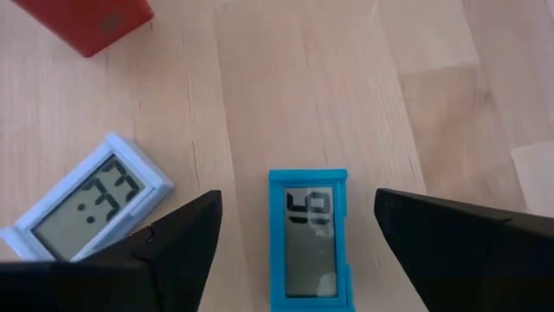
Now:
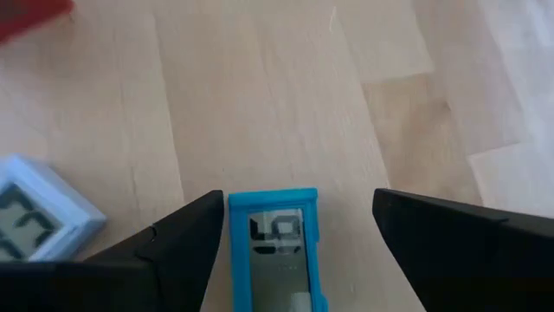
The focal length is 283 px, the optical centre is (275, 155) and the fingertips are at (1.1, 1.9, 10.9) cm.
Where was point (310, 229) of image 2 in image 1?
[339, 205]
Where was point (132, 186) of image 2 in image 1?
[193, 160]
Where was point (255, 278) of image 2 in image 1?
[289, 243]
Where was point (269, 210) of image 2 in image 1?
[303, 186]
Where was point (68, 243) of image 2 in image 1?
[149, 201]
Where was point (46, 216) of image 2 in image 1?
[134, 179]
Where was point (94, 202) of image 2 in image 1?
[166, 171]
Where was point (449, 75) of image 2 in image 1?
[497, 66]
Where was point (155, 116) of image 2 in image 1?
[213, 104]
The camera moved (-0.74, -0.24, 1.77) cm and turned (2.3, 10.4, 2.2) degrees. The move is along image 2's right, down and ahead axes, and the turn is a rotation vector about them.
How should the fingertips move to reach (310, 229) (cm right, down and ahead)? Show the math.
In image 1: (339, 205)
Lens distortion: small
With the camera's turn undone = (339, 205) rotated by (-2.3, -10.4, -2.2) degrees = (289, 214)
Shift in x = 289 − 310 = -21 px
Pixels from centre = 289 − 275 = 14 px
Depth = (focal length × move right − pixels from centre × move ahead) / shift = (283 × (-0.74) − 14 × 1.77) / (-21) = (-209.42 − 24.78) / (-21) = -234.2 / (-21) = 11.2 cm
Right of the camera = (x − centre x) × depth / focal length = (310 − 275) × 11.2 / 283 = 1.4 cm
Down from the camera = (y − centre y) × depth / focal length = (229 − 155) × 11.2 / 283 = 2.9 cm
From the fingertips = (right, down, depth) − fingertips = (1.4, 2.9, 11.2) − (1.1, 1.9, 10.9) = (0.3, 1.0, 0.3) cm
Between the fingers? maybe
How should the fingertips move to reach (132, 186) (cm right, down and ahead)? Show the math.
In image 1: (193, 160)
Lens distortion: small
With the camera's turn undone = (193, 160) rotated by (-2.3, -10.4, -2.2) degrees = (134, 177)
Shift in y = 177 − 186 = -9 px, too small to triangulate
Depth ≈ 11.3 cm
Right of the camera = (x − centre x) × depth / focal length = (132 − 275) × 11.3 / 283 = -5.7 cm
Down from the camera = (y − centre y) × depth / focal length = (186 − 155) × 11.3 / 283 = 1.2 cm
From the fingertips = (right, down, depth) − fingertips = (-5.7, 1.2, 11.3) − (1.1, 1.9, 10.9) = (-6.8, -0.7, 0.4) cm
Between the fingers? no
